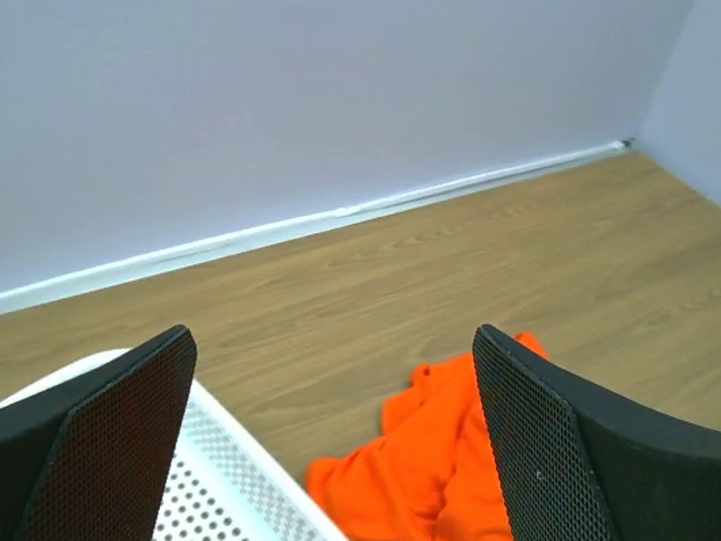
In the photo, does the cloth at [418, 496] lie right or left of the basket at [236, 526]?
right
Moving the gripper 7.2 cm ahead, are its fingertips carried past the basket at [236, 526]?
yes
